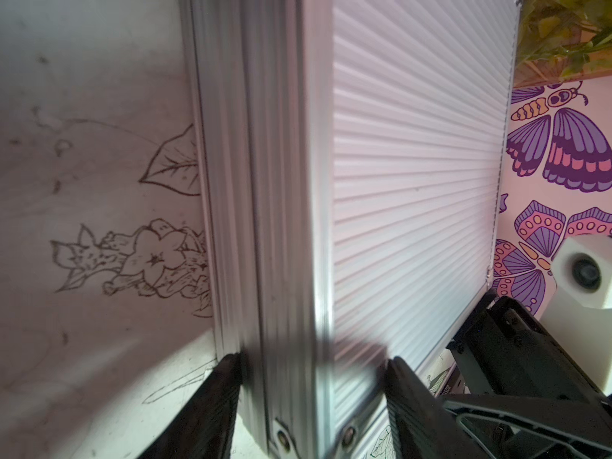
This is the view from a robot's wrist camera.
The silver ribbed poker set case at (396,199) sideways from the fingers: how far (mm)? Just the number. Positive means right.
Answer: 25
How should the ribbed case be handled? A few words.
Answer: Grip firmly, keep it level.
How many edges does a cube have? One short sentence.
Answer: A cube has twelve edges.
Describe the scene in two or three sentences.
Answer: A dark two-fingered gripper is at the edge of a silver, ribbed case on a pale surface with line drawings of flowers and leaves. To the right are colourful butterfly prints and a white object with a dark round opening. Some greenery shows in the top right corner.
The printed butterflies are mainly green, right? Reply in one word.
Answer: Purple
